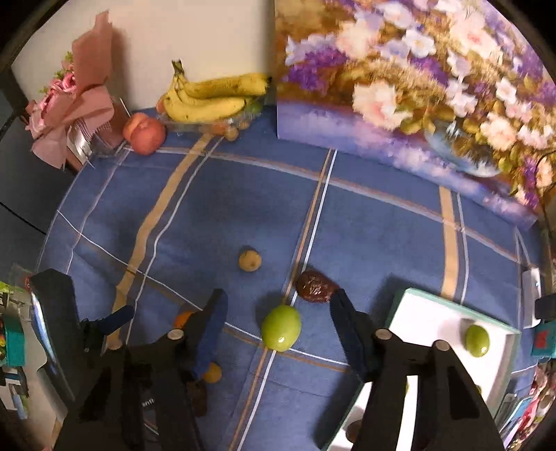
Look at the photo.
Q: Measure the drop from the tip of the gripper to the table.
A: I'd estimate 110 mm.
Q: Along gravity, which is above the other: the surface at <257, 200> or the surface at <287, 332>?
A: It's the surface at <287, 332>.
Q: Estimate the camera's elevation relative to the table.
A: The camera is at 244 mm.
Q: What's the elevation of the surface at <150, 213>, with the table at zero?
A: It's 0 mm up.
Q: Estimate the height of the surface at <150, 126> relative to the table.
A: It's 48 mm up.
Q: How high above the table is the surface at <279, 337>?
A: It's 30 mm up.
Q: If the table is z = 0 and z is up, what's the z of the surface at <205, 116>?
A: It's 52 mm up.
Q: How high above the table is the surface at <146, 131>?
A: It's 47 mm up.
